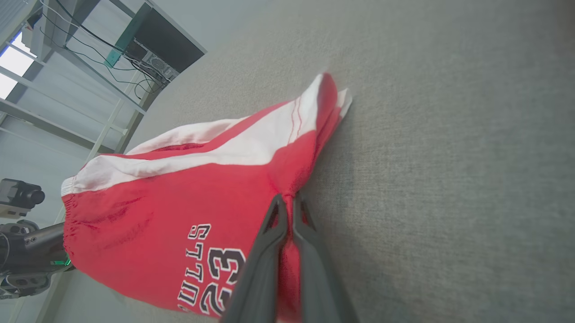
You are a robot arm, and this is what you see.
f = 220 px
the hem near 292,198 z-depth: 99 mm
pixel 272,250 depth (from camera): 72 mm
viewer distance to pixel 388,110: 120 mm
